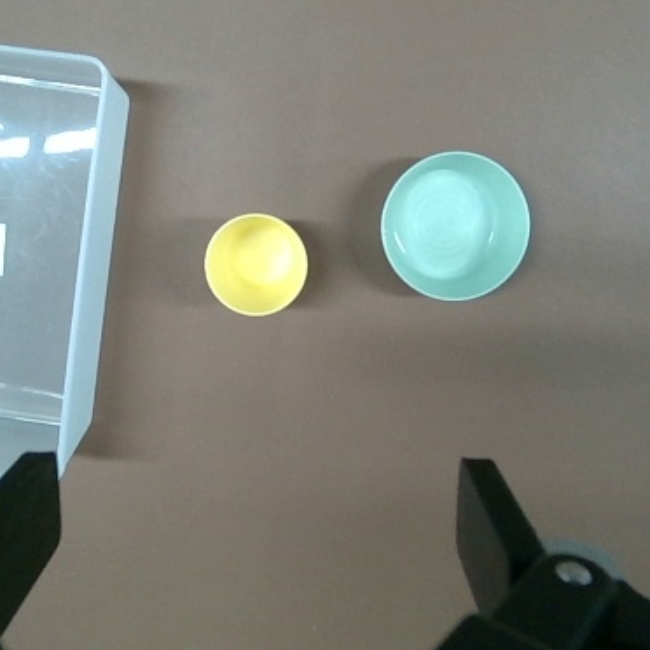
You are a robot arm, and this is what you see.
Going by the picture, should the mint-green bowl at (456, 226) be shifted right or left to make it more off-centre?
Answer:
Right
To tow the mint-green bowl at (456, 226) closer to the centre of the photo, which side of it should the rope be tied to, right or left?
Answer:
Left
